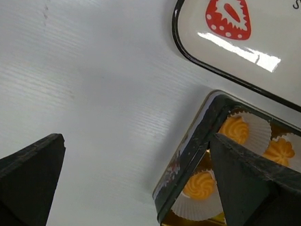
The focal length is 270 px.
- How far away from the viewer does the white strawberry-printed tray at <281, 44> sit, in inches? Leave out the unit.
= 11.9
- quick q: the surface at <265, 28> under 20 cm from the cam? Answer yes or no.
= No
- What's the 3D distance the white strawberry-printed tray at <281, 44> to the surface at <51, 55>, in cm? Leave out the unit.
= 25.4
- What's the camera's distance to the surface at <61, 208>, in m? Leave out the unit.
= 0.340
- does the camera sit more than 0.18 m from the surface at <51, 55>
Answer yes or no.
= Yes
